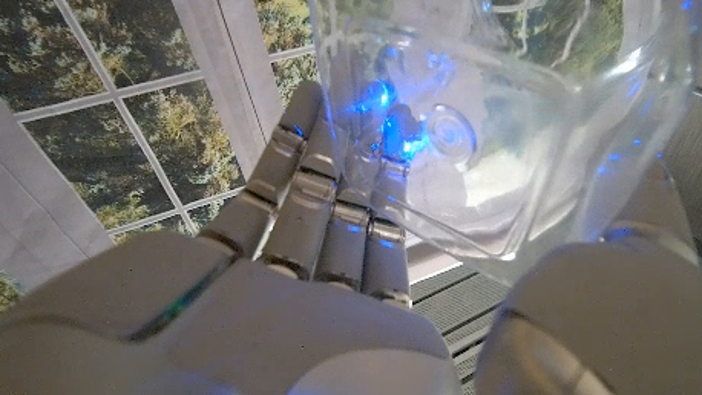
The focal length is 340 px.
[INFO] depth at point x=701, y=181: 1792 mm
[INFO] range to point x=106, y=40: 478 mm
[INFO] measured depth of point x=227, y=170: 620 mm
